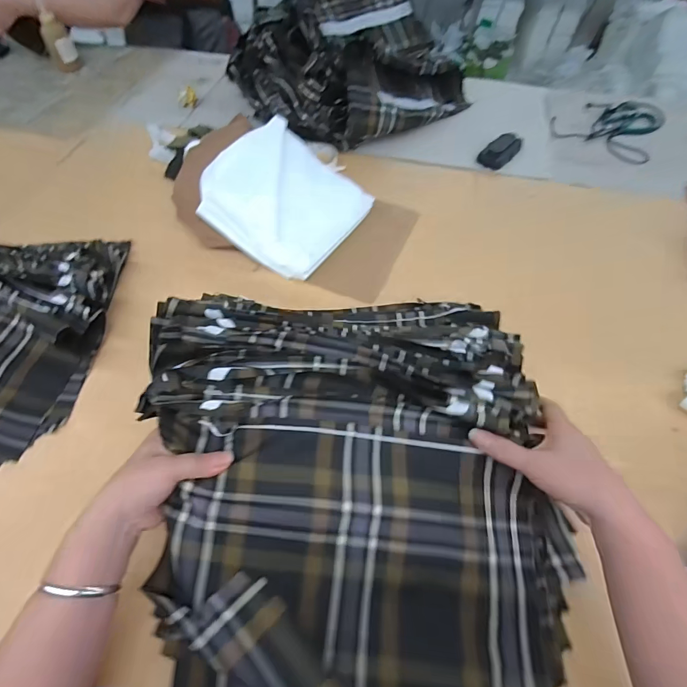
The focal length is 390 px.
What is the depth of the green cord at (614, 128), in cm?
80.6
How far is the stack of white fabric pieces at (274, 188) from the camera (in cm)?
62.7
